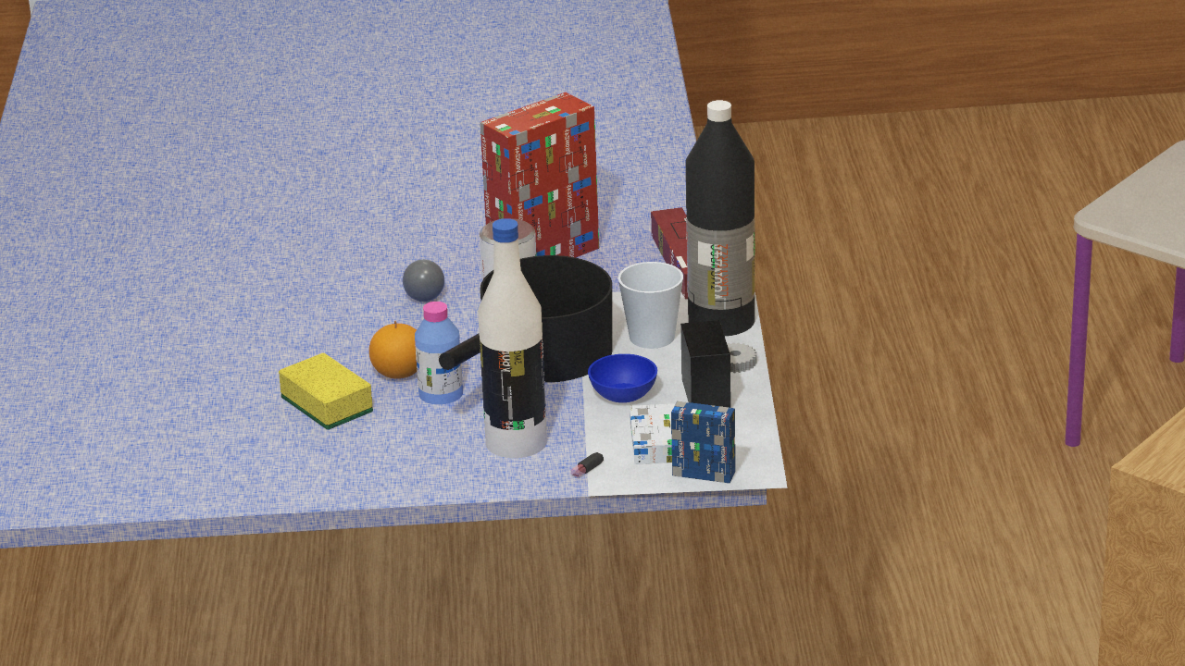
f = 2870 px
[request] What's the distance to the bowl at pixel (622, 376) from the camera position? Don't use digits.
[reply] three hundred sixty-four centimetres
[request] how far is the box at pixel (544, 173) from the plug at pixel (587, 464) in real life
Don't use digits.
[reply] fifty-five centimetres
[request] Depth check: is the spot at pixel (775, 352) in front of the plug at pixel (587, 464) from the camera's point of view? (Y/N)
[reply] N
